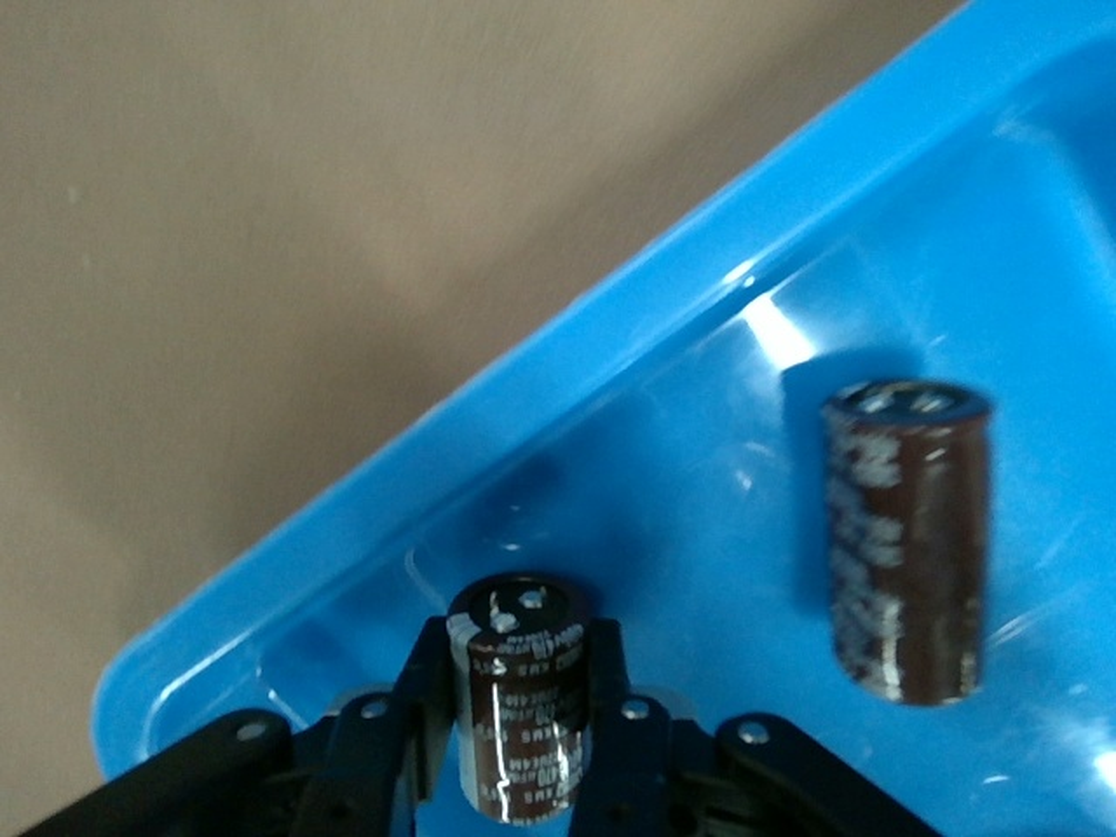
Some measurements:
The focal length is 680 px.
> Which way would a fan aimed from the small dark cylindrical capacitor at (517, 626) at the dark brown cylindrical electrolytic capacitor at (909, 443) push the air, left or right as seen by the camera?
right
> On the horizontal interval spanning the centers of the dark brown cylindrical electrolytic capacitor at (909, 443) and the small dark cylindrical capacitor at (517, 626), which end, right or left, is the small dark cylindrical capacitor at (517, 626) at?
left
